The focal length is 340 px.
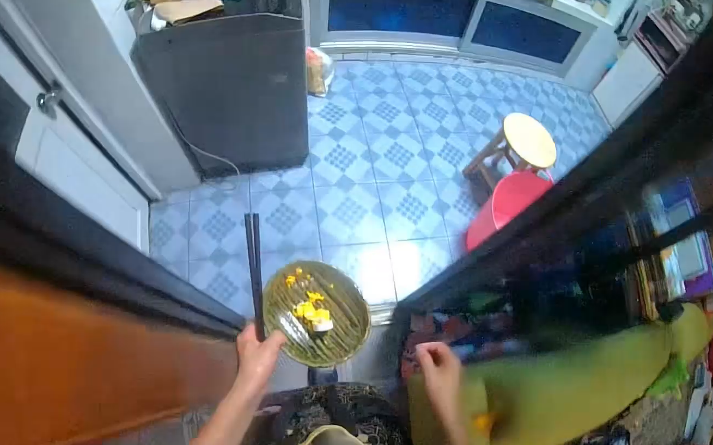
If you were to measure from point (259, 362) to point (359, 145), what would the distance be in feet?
4.54

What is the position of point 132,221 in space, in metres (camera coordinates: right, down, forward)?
(-1.007, -0.035, 1.284)

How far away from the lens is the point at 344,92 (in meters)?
1.78

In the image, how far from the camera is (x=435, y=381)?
45.2 centimetres

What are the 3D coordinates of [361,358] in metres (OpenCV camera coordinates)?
(0.030, 0.562, 1.325)

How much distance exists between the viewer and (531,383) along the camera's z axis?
1.40 meters

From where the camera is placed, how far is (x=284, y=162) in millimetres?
1575

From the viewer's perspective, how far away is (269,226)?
149.6 cm

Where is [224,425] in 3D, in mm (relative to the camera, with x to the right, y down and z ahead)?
(-165, 262, 352)

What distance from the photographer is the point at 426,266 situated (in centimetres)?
152.1

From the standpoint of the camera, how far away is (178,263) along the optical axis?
132.6 centimetres

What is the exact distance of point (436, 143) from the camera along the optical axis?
5.709 ft

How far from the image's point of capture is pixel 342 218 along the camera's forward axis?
1.53m

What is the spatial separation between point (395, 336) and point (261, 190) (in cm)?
89.1

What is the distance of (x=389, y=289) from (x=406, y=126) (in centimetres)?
88.6

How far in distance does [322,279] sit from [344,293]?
0.04m
